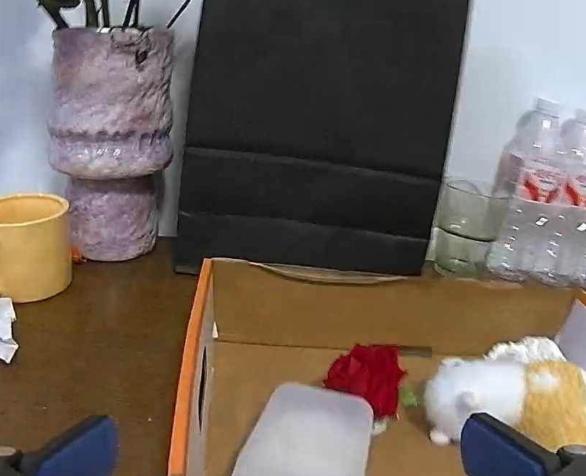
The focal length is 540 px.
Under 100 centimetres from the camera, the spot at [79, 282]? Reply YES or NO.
YES
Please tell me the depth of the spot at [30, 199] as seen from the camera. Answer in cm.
Roughly 49.6 centimetres
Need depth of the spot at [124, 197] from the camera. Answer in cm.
Roughly 53.0 centimetres
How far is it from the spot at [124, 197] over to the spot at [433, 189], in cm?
Roughly 30.8 centimetres
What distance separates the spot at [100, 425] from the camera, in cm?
Roughly 12.3 centimetres
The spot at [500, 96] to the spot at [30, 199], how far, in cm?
Roughly 53.9 centimetres
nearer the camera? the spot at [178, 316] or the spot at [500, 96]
The spot at [178, 316]
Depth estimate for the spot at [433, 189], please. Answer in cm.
Roughly 52.1 centimetres
